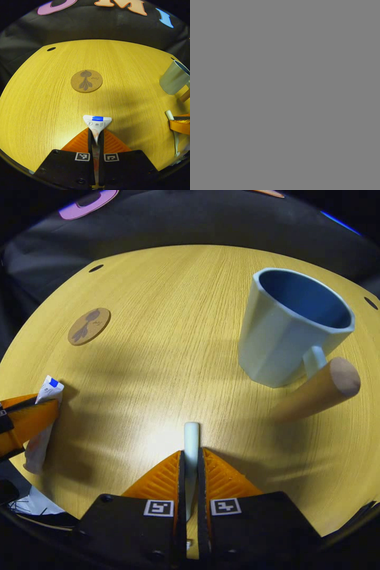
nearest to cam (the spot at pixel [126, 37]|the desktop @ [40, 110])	The desktop @ [40, 110].
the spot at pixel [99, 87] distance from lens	20.1 centimetres.
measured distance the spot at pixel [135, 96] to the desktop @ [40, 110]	22.9 centimetres.
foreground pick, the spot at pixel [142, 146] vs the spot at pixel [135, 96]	The spot at pixel [142, 146].
